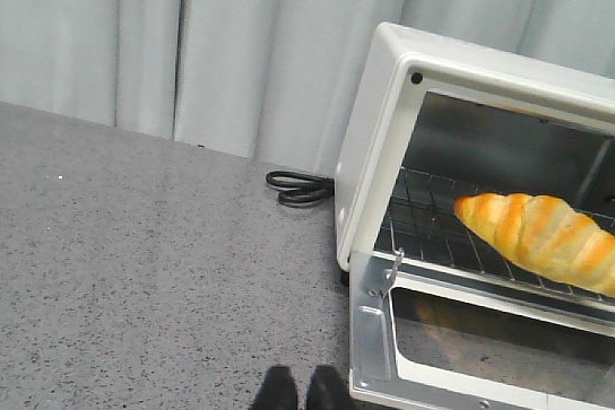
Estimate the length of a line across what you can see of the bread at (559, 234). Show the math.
Real size ≈ 5.6 cm
Endpoints: (542, 276), (570, 208)
Apparent size = √((570 - 542)² + (276 - 208)²) = 74 px
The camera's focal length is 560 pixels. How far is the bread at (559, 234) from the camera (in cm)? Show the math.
Distance from the camera = focal length · real size / apparent size = 560 · 5.6 / 74 = 42.4 cm
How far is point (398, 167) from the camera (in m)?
0.43
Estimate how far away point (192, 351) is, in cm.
37.4
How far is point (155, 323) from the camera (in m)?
0.39
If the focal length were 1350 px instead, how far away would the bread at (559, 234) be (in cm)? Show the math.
Distance from the camera = focal length · real size / apparent size = 1350 · 5.6 / 74 = 102.2 cm
